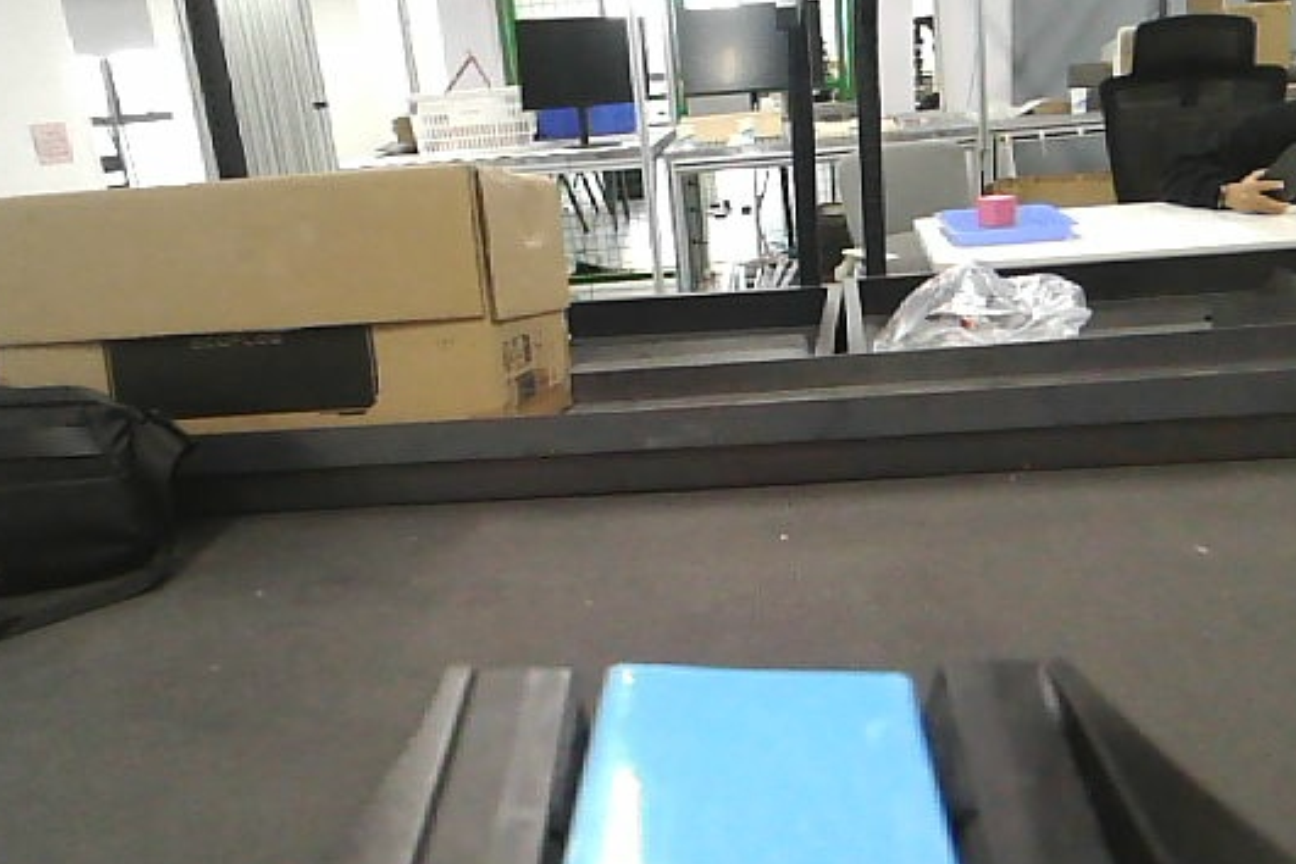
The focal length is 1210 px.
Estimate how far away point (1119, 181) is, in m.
2.834
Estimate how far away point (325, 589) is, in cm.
89.4
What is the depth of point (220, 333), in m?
1.031
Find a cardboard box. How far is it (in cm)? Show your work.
Position in the image: (345, 298)
Edges: (262, 179), (277, 427)
Span in pixels = sqrt((277 - 262)^2 + (427 - 179)^2) = 248 px
Actual span: about 21.0 cm
Distance from the camera = focal length * actual span / span in pixels = 1210 * 21.0 / 248 = 102.5 cm
